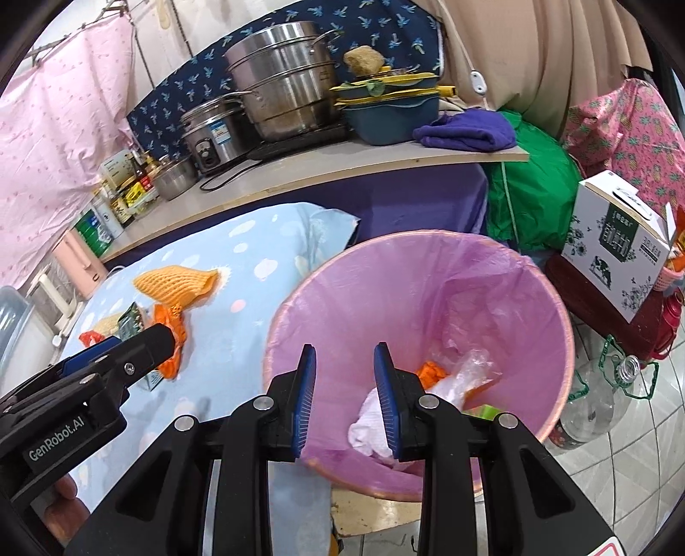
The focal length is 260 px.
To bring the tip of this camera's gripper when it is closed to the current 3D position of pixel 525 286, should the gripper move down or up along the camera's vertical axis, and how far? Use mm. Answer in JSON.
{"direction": "up", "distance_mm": 37}

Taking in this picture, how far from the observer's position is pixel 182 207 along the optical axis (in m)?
0.62

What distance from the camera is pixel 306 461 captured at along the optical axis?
5.35 inches

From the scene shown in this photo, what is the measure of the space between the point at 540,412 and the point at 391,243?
213 mm

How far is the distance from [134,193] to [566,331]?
135.3cm

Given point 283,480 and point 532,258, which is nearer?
point 283,480

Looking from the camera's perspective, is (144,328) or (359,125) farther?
(359,125)

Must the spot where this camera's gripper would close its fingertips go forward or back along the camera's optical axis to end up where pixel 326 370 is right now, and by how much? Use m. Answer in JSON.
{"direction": "forward", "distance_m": 0.124}

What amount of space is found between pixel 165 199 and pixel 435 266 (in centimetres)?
102.7

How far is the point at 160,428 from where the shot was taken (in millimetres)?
195

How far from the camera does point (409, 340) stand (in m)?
0.33

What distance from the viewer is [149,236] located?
575mm

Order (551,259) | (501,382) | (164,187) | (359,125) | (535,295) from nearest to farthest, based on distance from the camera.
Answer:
(535,295) → (501,382) → (359,125) → (551,259) → (164,187)

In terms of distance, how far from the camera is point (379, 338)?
1.024 ft

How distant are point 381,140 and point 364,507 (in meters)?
0.65

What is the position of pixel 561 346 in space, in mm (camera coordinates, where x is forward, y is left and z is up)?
(141, -157, -43)

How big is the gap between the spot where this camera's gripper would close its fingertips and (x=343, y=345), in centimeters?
15.2

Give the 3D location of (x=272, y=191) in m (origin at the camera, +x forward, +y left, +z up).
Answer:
(0.469, 0.138, 0.184)

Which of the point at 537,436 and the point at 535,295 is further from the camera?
the point at 535,295

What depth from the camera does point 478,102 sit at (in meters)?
0.61

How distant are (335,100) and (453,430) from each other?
73.1 cm

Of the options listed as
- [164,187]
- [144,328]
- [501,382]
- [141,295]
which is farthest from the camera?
[164,187]

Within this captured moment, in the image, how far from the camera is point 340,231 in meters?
0.50

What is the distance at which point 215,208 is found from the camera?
50.4cm

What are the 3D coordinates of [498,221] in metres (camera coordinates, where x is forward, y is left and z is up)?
(0.546, -0.371, 0.158)

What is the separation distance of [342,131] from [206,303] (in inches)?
19.54

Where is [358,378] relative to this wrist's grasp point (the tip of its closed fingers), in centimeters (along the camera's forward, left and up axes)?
(16.5, -1.5, -6.9)
